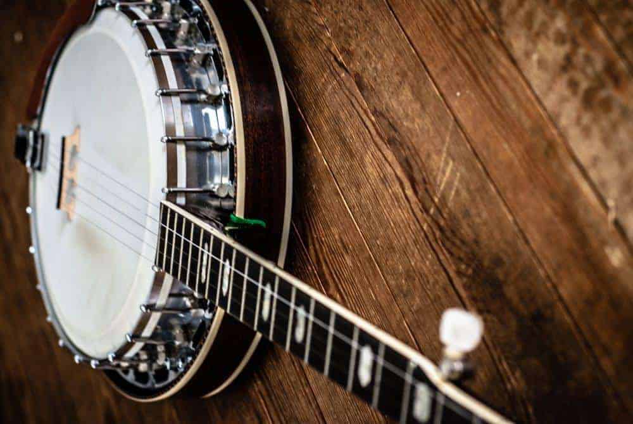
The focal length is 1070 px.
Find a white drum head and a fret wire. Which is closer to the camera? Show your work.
White drum head: at (103, 205), depth ≈ 87.8 cm
Fret wire: at (290, 319), depth ≈ 65.8 cm
Compare the depths: 65.8 < 87.8
Closer to the camera: fret wire
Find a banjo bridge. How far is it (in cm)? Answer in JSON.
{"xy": [68, 173], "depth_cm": 95.1}
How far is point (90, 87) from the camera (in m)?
0.901
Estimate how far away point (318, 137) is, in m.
0.798
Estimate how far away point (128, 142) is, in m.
0.828
